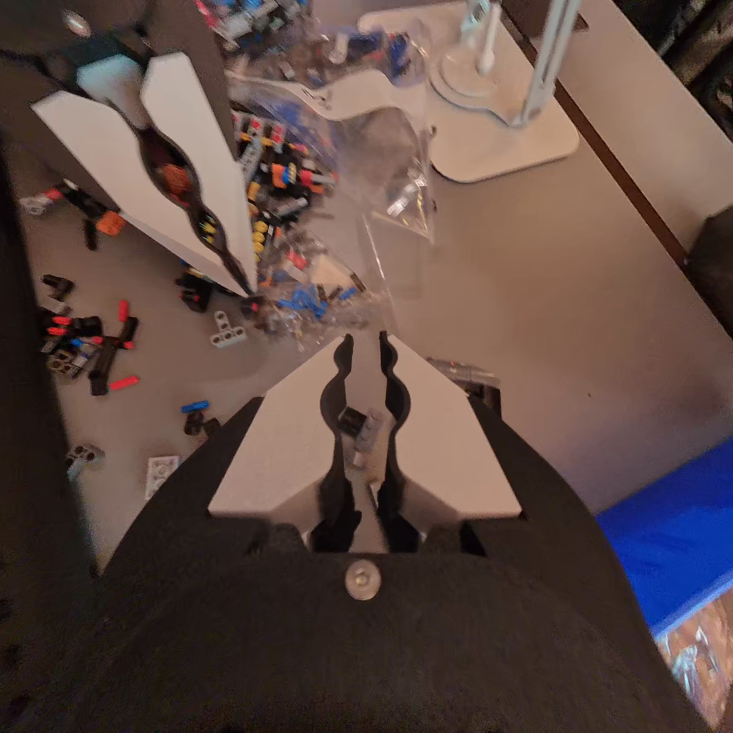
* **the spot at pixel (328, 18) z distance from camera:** 32.2 cm
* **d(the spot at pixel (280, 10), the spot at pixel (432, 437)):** 40.3 cm
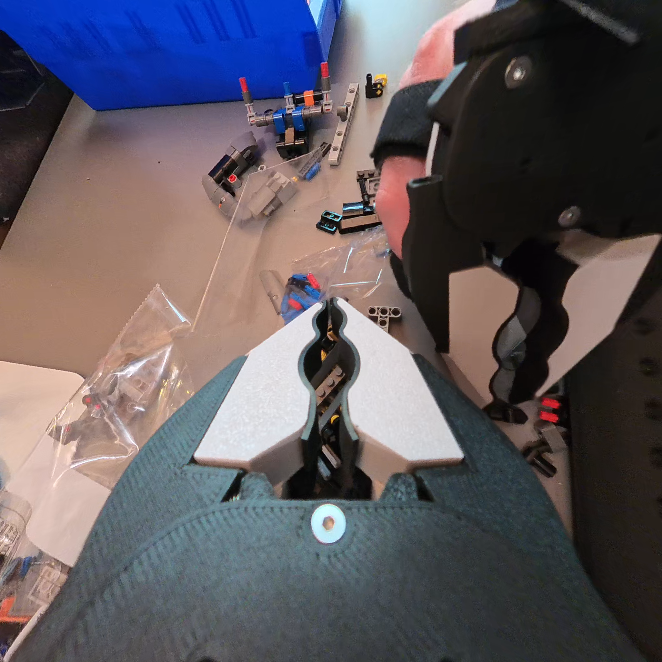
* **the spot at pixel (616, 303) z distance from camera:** 10.6 cm
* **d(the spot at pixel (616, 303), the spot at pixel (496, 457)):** 9.1 cm
